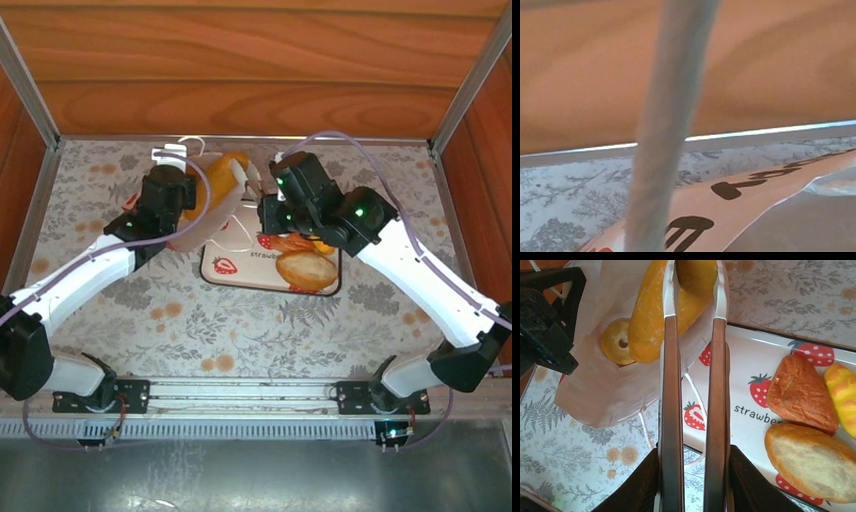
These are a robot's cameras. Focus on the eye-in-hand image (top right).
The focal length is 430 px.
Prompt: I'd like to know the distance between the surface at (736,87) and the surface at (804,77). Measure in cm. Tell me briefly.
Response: Around 8.1cm.

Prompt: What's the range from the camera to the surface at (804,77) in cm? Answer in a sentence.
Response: I'd estimate 52.9cm.

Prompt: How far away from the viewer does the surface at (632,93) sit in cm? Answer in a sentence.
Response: The surface at (632,93) sits about 50.9cm away.

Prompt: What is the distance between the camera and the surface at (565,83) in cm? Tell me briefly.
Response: Estimated at 48.8cm.

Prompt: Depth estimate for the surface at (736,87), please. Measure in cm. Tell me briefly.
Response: Maybe 52.4cm.

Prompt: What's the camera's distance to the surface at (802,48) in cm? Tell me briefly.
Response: About 50.5cm.

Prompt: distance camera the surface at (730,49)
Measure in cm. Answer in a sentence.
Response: The surface at (730,49) sits about 49.3cm away.

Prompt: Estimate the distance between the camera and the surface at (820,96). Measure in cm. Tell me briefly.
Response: 54.8cm, roughly.

